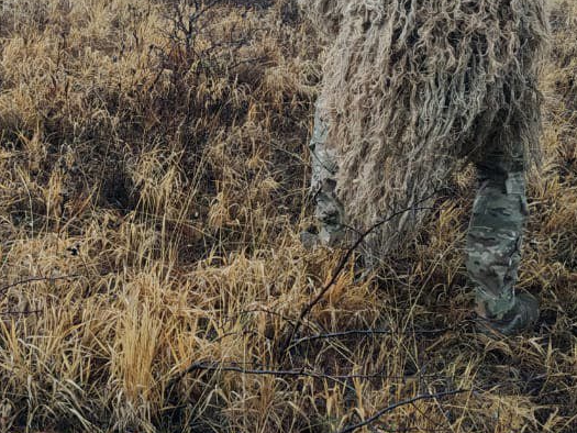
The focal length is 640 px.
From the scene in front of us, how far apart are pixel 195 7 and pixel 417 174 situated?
357 cm

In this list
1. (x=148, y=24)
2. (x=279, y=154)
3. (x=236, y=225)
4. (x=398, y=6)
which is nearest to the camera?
(x=398, y=6)

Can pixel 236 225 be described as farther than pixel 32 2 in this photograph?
No

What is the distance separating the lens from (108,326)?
2.31 metres

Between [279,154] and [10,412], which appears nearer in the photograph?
[10,412]

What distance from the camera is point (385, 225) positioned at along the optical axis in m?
2.34

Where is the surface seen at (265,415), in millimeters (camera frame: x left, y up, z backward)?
(91, -617, -2179)

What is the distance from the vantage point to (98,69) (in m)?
3.97

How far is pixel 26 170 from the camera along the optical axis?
316 centimetres

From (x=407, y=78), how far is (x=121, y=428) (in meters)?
1.41

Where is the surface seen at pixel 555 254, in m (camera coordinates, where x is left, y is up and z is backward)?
(-1.21, -0.14, -3.28)

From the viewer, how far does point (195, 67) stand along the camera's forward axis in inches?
161

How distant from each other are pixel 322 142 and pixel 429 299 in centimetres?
78

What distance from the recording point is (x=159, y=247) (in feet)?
9.58

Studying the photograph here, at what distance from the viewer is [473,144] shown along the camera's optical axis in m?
2.32

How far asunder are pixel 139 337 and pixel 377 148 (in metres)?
1.01

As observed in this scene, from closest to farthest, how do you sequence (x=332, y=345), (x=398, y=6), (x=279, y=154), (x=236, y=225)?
(x=398, y=6), (x=332, y=345), (x=236, y=225), (x=279, y=154)

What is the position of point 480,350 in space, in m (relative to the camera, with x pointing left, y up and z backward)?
(-0.71, -0.49, -2.74)

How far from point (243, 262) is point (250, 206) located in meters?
0.52

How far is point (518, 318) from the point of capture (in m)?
2.78

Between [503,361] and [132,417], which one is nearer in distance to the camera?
[132,417]

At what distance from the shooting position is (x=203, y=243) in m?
3.05

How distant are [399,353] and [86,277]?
1.22 metres
